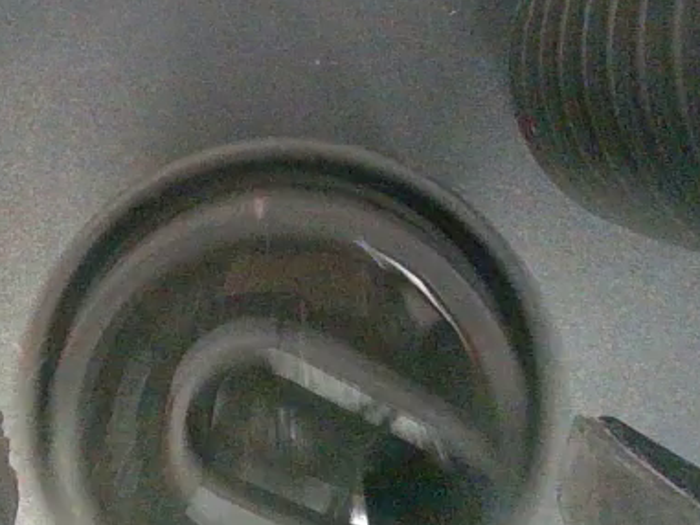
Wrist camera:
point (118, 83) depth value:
0.17 meters.
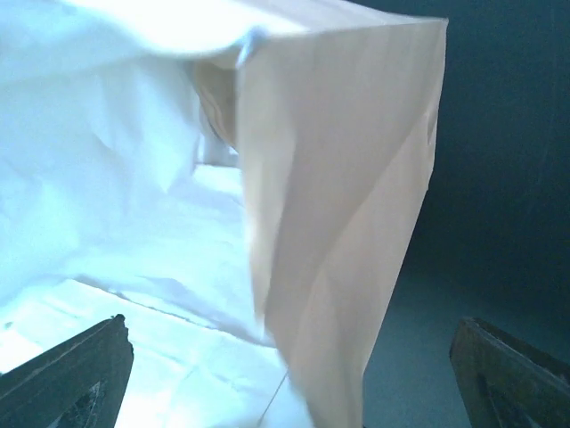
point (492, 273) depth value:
0.27 meters.
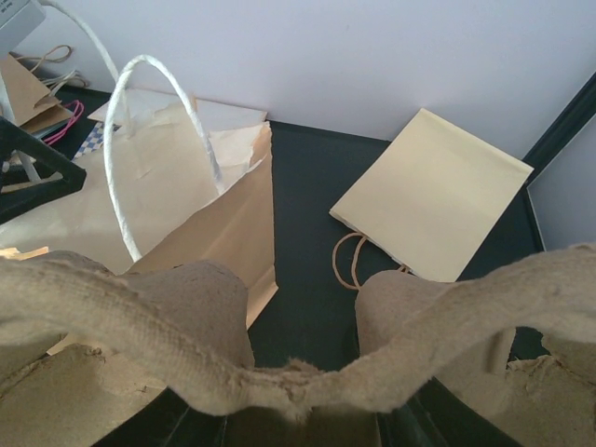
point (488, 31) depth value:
0.53 meters.
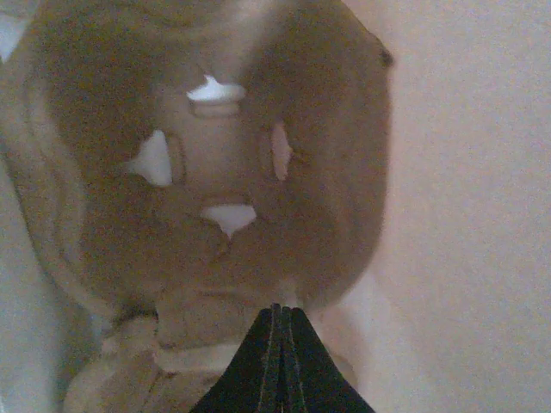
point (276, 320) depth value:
0.08 meters.
